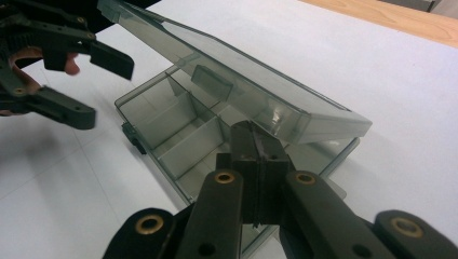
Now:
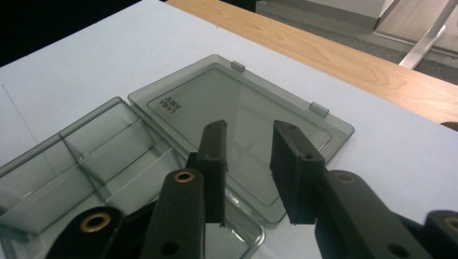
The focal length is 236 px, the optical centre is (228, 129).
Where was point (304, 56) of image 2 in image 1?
[368, 20]
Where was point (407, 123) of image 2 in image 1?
out of view
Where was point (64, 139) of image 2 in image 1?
[169, 76]
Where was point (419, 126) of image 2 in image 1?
out of view
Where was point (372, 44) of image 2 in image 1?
hidden
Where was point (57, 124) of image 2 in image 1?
[149, 74]
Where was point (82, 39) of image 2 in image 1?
[158, 10]
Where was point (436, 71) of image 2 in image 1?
out of view
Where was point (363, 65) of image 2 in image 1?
[433, 25]
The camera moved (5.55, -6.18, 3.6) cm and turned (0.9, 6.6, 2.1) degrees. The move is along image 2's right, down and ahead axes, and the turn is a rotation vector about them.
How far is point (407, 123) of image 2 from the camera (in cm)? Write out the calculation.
Match in image 1: out of view, so can't triangulate
Depth by eye ≈ 23.9 cm
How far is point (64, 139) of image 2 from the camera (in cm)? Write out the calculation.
Match in image 1: (169, 76)
Lens distortion: small
Without the rotation = (169, 76) rotated by (-0.9, -6.6, -2.1) degrees = (137, 81)
Parallax in x = 137 − 64 = 73 px
Pixels from centre = 137 − 228 = -91 px
Depth = (focal length × move right − pixels from centre × move ahead) / parallax = (236 × 5.55 − (-91) × 3.6) / 73 = (1309.8 − (-327.6)) / 73 = 1637.4 / 73 = 22.4 cm
